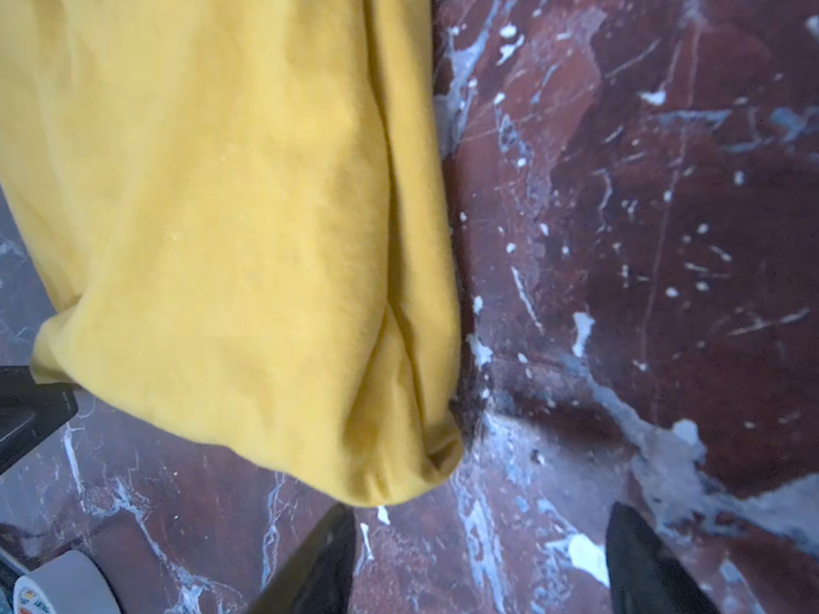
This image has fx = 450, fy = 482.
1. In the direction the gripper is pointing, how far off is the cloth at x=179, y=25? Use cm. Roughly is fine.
about 9 centimetres
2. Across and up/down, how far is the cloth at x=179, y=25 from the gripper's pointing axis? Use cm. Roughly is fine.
8 centimetres to the left, 9 centimetres up
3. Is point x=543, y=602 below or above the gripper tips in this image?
below
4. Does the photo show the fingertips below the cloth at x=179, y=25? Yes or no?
yes
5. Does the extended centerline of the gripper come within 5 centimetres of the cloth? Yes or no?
no
